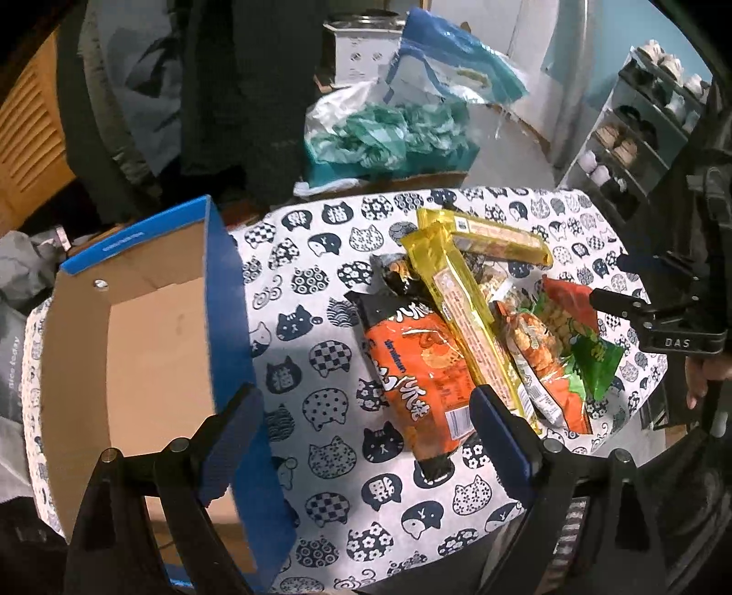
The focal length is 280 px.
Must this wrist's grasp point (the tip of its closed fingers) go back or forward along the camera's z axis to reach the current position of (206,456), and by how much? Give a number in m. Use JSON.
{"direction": "back", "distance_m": 0.068}

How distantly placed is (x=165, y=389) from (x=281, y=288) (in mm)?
177

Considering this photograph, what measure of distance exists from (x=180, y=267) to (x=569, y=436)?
48.3 centimetres

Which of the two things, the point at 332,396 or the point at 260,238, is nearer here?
the point at 332,396

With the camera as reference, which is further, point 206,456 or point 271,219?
point 271,219

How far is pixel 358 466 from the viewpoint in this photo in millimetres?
218

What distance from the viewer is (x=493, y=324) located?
0.736ft

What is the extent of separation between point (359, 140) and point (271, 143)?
0.450ft

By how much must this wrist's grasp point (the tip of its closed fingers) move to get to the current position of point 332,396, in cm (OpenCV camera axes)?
(-2.9, 4.4, 11.3)

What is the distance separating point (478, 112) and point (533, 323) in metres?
0.389

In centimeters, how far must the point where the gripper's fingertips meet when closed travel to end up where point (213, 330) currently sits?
11.2

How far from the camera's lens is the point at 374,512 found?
0.199 metres

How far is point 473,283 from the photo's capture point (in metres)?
0.229

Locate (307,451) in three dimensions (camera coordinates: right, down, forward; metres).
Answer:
(-0.051, 0.128, 0.223)

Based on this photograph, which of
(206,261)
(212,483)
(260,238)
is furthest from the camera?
(260,238)

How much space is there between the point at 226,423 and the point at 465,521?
0.790ft

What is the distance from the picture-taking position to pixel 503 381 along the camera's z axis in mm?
212

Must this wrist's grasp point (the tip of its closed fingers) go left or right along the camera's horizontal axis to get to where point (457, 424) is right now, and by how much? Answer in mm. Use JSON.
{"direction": "right", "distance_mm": 68}

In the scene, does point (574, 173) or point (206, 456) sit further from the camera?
point (574, 173)

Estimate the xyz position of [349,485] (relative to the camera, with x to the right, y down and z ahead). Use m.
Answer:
(-0.013, 0.154, 0.209)

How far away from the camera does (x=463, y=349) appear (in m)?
0.227

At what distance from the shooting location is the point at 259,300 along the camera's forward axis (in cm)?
29.1

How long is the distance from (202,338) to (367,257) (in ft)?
0.690

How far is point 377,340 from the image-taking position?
0.223 m

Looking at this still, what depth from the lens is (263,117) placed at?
1.014ft

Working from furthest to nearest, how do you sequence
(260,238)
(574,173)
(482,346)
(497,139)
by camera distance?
(497,139) → (574,173) → (260,238) → (482,346)

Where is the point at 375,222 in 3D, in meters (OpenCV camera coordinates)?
(0.014, -0.109, 0.343)
